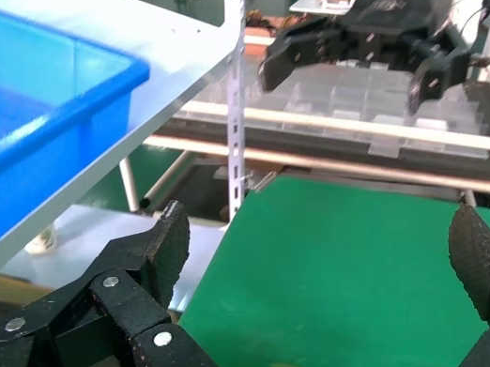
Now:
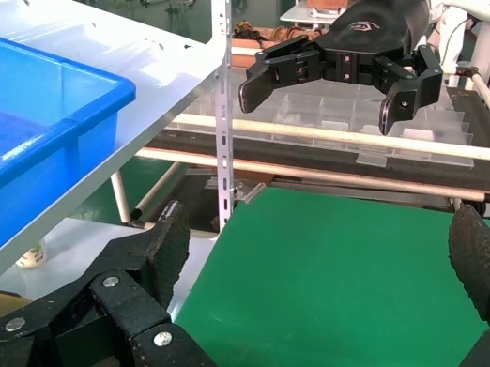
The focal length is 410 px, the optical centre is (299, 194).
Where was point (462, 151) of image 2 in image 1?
[476, 142]
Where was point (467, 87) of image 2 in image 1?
[481, 78]
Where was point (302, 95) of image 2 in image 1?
[313, 84]
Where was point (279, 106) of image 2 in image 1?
[289, 95]
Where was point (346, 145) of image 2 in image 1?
[358, 135]
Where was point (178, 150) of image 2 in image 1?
[188, 138]
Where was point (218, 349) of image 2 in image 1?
[229, 338]
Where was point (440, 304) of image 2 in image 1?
[455, 296]
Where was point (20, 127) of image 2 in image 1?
[31, 107]
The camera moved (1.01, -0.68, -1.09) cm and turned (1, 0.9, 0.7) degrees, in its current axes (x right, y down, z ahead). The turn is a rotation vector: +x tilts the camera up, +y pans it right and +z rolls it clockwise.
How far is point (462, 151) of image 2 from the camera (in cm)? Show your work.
In image 1: (476, 142)
Lens distortion: small
Without the rotation = (476, 142) rotated by (-1, -0.9, -0.7) degrees = (467, 147)
Disparity in x = 467 − 462 = 5 px, too small to triangulate
Depth by eye ≈ 90.5 cm
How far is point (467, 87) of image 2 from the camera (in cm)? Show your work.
In image 1: (481, 78)
Lens distortion: small
Without the rotation = (481, 78) rotated by (-1, -0.9, -0.7) degrees = (471, 84)
Disparity in x = 471 − 467 = 4 px, too small to triangulate
Depth by eye ≈ 140.2 cm
